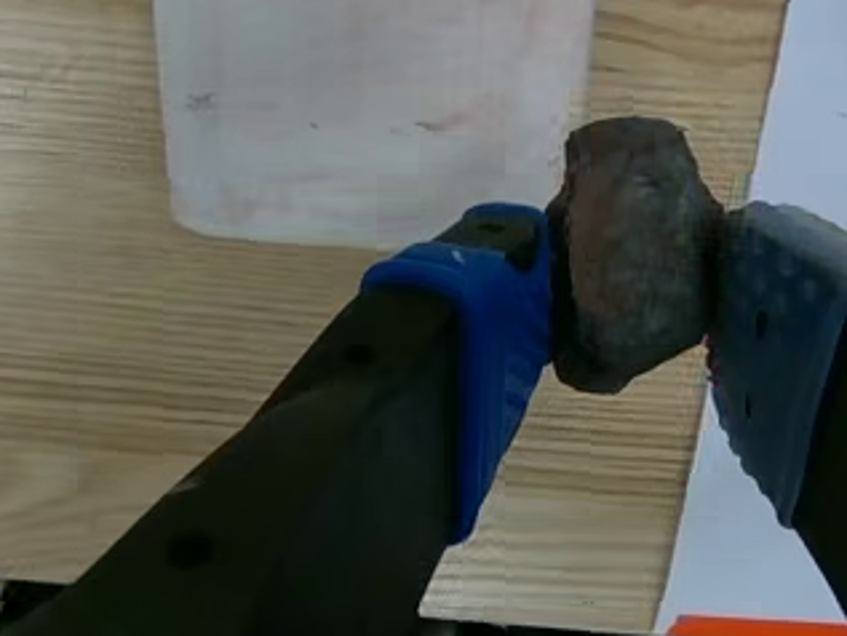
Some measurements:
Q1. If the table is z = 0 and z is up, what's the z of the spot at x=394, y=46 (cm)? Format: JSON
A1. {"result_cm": 1.5}

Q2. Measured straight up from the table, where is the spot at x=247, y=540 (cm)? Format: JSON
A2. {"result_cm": 10.2}

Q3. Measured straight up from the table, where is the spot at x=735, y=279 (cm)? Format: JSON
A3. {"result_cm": 4.8}

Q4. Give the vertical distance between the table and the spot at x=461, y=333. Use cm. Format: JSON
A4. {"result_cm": 6.4}

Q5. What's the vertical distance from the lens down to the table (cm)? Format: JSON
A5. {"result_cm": 15.9}

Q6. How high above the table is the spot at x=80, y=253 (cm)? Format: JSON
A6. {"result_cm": 0.0}

